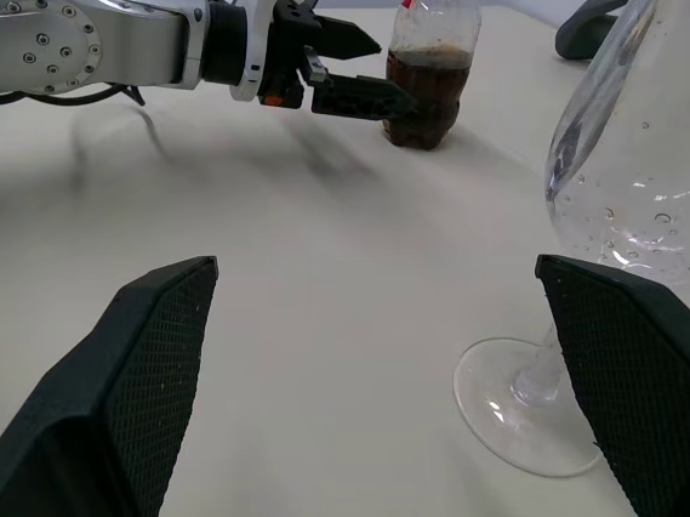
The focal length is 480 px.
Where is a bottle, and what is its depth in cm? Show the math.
Pixel: (439, 16)
Endpoints: (394, 32), (474, 48)
Apparent size = √((474 − 394)² + (48 − 32)²) = 82 px
Actual size ≈ 6.1 cm
Depth = focal length × actual size ÷ apparent size = 480 × 6.1 ÷ 82 = 35.7 cm
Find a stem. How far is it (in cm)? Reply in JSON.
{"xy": [536, 384], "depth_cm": 22.8}
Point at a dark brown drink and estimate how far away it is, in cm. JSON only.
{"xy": [434, 74], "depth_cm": 35.1}
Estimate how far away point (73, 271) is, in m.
0.259
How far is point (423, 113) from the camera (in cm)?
37.1
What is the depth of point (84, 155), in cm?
34.1
